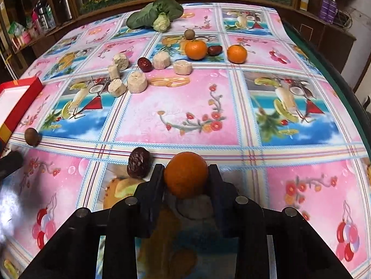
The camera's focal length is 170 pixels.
Width-wise, the round orange tangerine at (186, 174) comes in at 2.8 centimeters.
Comparing how far the glossy fruit-print tablecloth at (181, 112) and the wrinkled dark-red date at (138, 162) are from the camera, the nearer is the wrinkled dark-red date.
